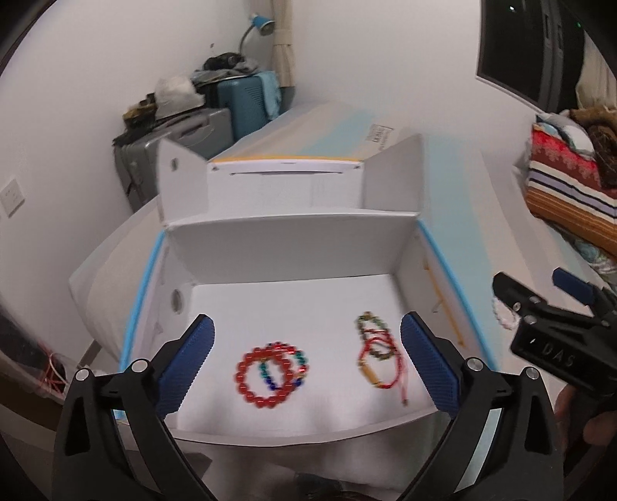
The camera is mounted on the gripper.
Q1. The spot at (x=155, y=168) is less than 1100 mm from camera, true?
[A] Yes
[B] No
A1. A

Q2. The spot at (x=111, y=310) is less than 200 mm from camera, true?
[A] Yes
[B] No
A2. B

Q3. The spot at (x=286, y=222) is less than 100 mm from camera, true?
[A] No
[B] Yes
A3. A

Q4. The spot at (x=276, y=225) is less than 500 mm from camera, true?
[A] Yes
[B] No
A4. A

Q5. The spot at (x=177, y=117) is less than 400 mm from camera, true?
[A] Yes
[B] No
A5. B

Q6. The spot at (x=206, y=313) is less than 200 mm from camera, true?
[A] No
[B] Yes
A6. A

